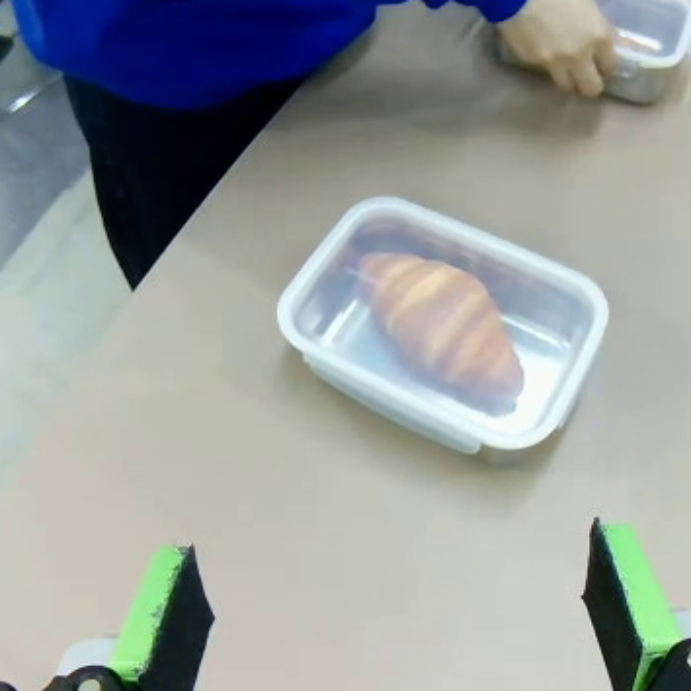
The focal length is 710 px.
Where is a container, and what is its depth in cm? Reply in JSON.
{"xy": [555, 313], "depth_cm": 48.0}
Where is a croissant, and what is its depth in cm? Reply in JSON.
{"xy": [438, 313], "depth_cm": 45.4}
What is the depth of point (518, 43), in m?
0.542
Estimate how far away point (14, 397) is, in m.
1.556
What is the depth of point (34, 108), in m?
2.081
